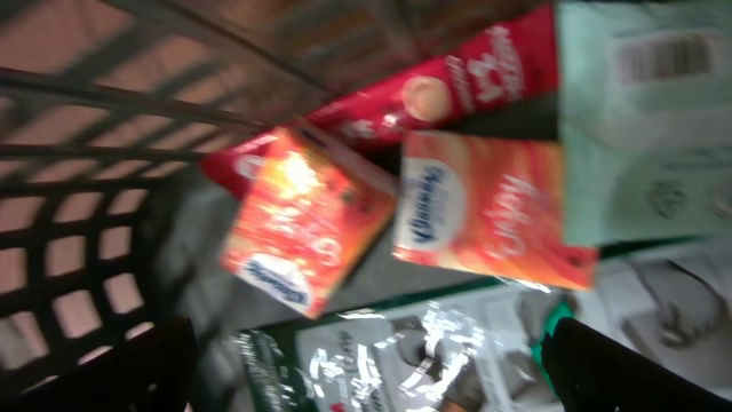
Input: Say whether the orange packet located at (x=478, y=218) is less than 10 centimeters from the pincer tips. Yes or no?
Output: yes
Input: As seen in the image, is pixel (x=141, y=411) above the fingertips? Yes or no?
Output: no
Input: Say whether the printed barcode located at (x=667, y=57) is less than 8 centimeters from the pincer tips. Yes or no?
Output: no
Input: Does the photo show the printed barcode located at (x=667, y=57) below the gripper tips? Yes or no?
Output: no
